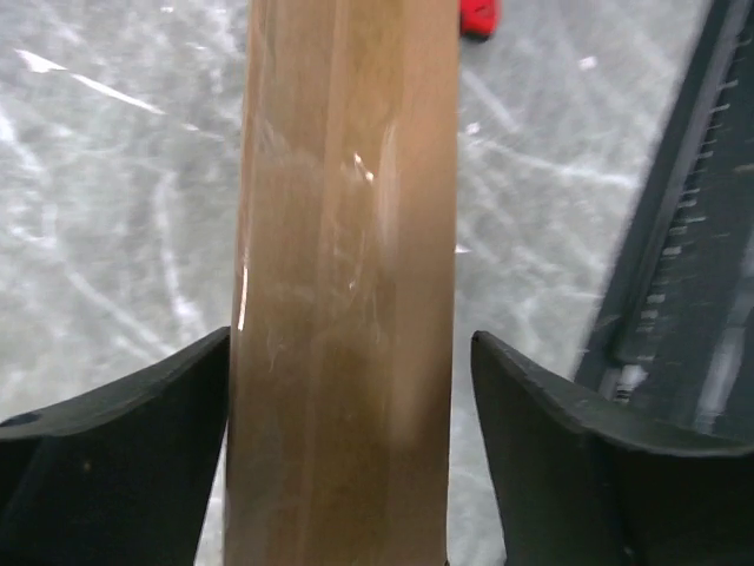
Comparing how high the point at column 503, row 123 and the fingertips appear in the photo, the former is higher.
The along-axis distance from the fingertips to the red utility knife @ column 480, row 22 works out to 26 cm.
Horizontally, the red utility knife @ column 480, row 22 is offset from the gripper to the right.
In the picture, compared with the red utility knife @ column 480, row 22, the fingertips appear lower.
